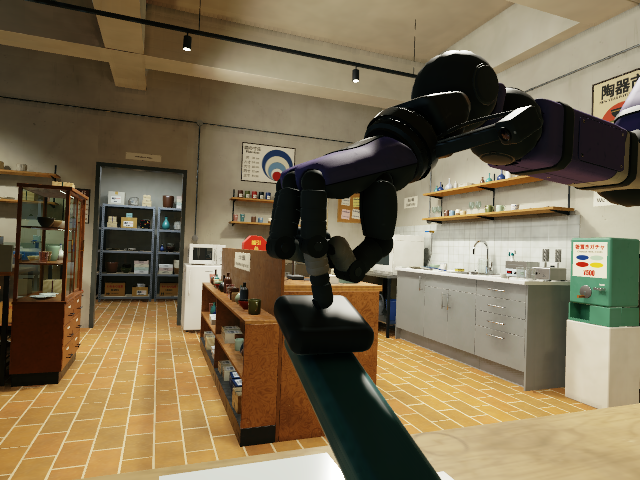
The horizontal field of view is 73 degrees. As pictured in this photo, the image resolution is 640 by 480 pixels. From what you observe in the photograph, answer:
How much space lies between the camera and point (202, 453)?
7.590 ft

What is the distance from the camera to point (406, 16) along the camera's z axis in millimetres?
4749

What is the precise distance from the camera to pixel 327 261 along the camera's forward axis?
29.5cm

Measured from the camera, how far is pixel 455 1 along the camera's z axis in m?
4.433

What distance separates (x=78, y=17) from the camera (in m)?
4.439

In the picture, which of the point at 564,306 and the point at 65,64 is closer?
the point at 564,306

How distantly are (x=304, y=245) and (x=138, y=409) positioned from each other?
307.8 cm

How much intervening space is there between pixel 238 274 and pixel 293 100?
362.2 centimetres

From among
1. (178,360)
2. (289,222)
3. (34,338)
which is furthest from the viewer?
(178,360)

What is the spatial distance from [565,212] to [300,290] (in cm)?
274.8

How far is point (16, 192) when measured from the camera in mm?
5257

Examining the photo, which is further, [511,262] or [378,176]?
[511,262]

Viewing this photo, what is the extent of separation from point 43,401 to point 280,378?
5.801 feet

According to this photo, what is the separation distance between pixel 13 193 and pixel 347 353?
623.9 centimetres

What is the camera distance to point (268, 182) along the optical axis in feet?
20.803

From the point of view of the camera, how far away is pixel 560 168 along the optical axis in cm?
44.7

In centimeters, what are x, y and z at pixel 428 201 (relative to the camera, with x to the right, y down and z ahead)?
(149.9, -53.2, 597.6)

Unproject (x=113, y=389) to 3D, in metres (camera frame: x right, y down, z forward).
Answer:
(-1.557, 1.127, 3.261)

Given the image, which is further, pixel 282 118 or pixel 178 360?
pixel 282 118

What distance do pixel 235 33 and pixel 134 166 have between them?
216.3cm

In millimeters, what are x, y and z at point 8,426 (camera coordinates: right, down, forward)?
(-1842, 1103, 2557)

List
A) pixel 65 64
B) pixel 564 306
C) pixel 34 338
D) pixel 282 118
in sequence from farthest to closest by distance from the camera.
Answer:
pixel 282 118, pixel 65 64, pixel 564 306, pixel 34 338

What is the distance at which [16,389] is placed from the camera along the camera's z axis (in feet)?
10.450
